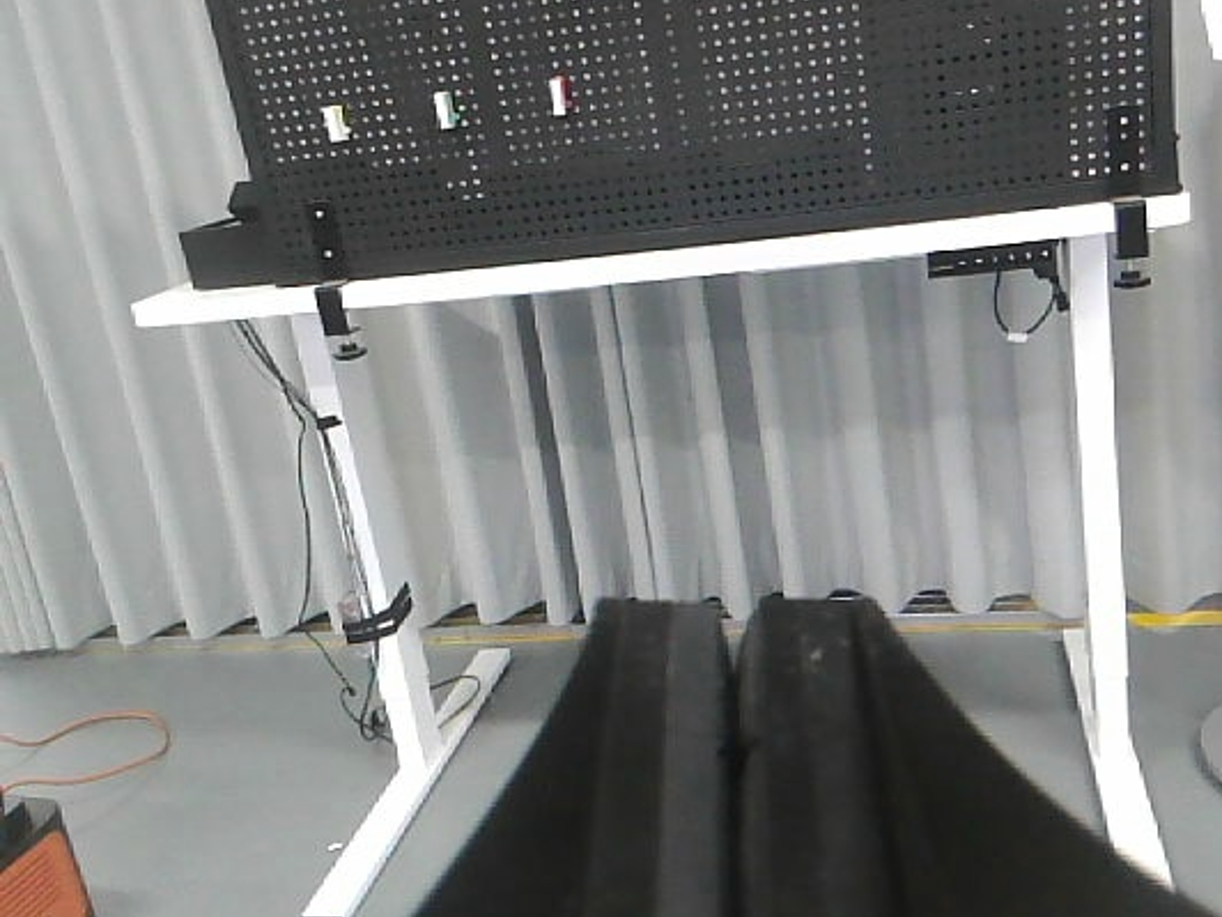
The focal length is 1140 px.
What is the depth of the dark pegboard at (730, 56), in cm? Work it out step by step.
True span: about 97.2 cm
Endpoints: (228, 73), (1167, 42)
Span in the image = sqrt((1167 - 228)^2 + (73 - 42)^2) = 940 px
Distance from the camera = focal length * true span / span in the image = 1140 * 97.2 / 940 = 117.9 cm
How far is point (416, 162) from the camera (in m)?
1.244
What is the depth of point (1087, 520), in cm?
148.3
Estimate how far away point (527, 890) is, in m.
0.072
